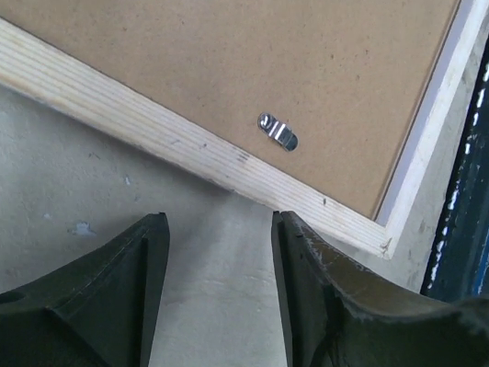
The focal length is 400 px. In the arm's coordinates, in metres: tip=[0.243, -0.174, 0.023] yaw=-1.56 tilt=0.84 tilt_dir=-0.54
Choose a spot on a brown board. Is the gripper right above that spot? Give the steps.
Brown board: at (286, 23)
Spot straight below the gripper: (203, 212)
Error right in the picture: about 0.034 m
Error up in the picture: about 0.077 m
Picture right, in the arm's axes = (cos(yaw), sin(yaw)) = (cos(-1.56), sin(-1.56)) = (0.011, -1.000)
Picture up, in the arm's axes = (-sin(yaw), cos(yaw)) = (1.000, 0.011)
Move = error right * picture right + error up * picture up = 0.034 * (0.011, -1.000) + 0.077 * (1.000, 0.011) = (0.077, -0.033) m
New position = tip + move = (0.243, -0.174) + (0.077, -0.033) = (0.320, -0.207) m
Distance to move = sqrt(0.077^2 + (-0.033)^2) = 0.084 m
Lined up (within 0.02 m)? 0.084 >= 0.02, so no
